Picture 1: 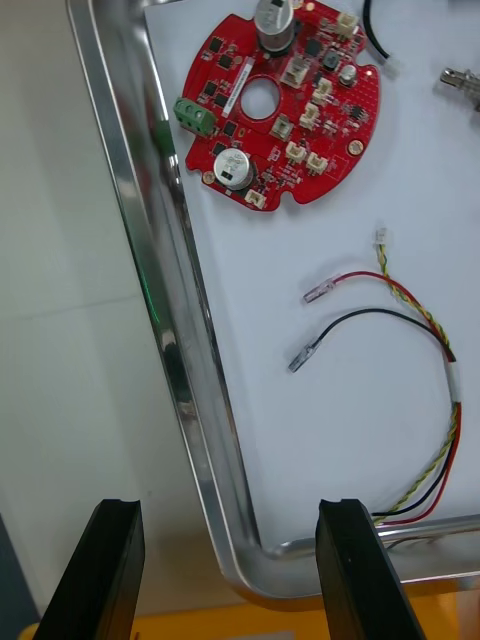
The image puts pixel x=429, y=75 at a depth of 18.0 cm.
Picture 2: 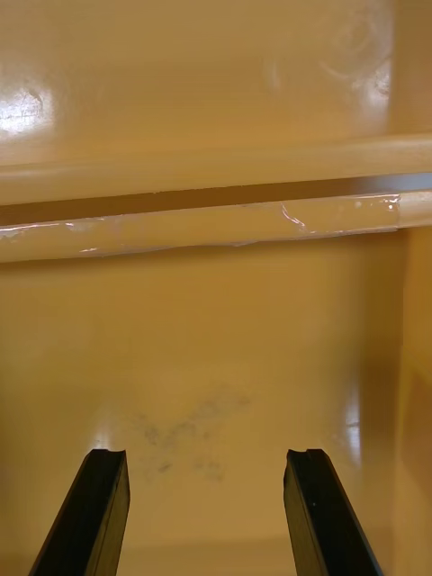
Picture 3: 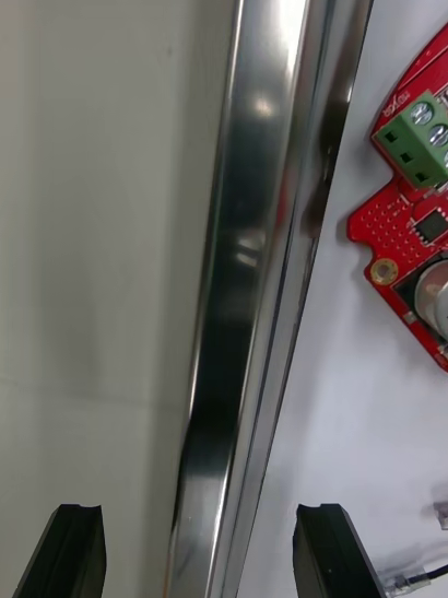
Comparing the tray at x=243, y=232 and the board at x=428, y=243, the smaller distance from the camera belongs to the tray.
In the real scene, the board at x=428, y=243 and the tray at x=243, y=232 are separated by 4.8 cm, point to point.
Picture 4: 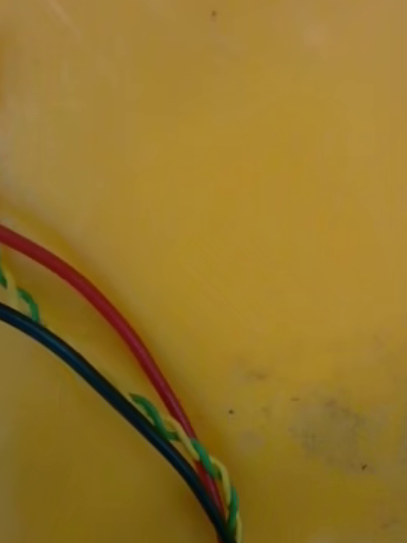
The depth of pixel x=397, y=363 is 8.1 cm.
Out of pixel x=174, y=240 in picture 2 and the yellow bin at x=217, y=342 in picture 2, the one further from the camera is the yellow bin at x=217, y=342 in picture 2.
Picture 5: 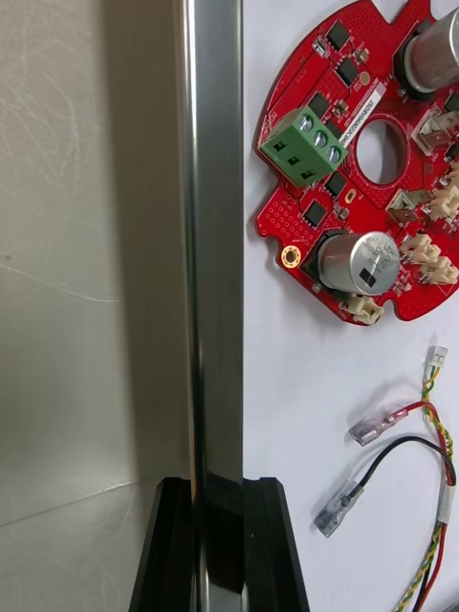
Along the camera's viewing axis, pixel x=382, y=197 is 12.7 cm out.
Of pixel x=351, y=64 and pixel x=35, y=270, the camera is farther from pixel x=351, y=64.
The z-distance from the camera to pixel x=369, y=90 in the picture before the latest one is 7.2 cm.
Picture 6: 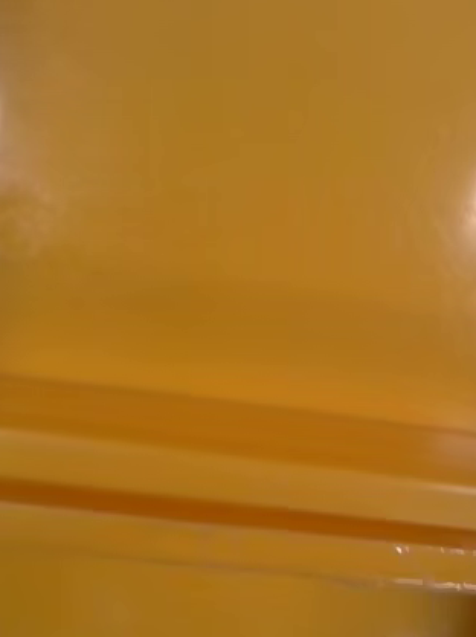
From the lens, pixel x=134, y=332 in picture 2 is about 22.4 cm away.
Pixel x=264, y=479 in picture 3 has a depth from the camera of 12.6 cm.
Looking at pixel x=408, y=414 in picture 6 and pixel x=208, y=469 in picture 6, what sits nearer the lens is pixel x=208, y=469 in picture 6.
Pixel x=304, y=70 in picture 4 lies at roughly 7.2 cm from the camera.
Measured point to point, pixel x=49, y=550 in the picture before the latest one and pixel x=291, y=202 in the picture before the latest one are 12.0 cm apart.
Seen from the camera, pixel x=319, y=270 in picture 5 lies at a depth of 11.9 cm.
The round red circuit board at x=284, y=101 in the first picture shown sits 17.7 cm from the camera.
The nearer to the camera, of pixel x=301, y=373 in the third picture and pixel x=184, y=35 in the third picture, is pixel x=184, y=35 in the third picture.
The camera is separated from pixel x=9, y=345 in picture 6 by 24.3 cm.
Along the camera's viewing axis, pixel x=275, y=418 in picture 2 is 24.1 cm out.
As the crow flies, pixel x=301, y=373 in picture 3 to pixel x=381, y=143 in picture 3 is 5.8 cm.
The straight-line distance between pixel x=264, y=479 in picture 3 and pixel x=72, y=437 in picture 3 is 5.9 cm.
